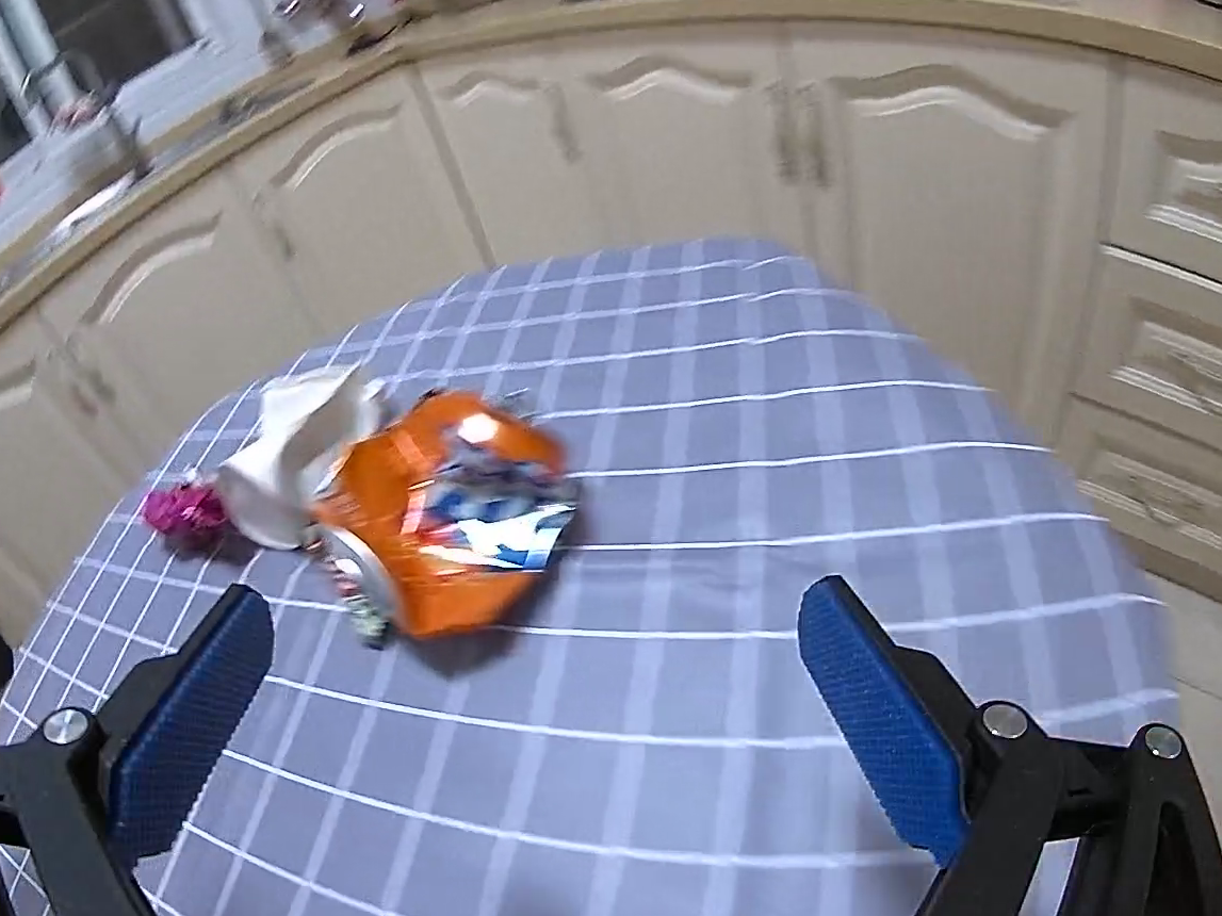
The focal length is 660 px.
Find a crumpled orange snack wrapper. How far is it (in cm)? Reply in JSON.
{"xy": [447, 528], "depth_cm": 25.1}
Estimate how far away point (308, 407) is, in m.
0.304
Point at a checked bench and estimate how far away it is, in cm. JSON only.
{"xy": [639, 811], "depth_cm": 17.0}
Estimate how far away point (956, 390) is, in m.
0.246
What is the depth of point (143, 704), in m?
0.072
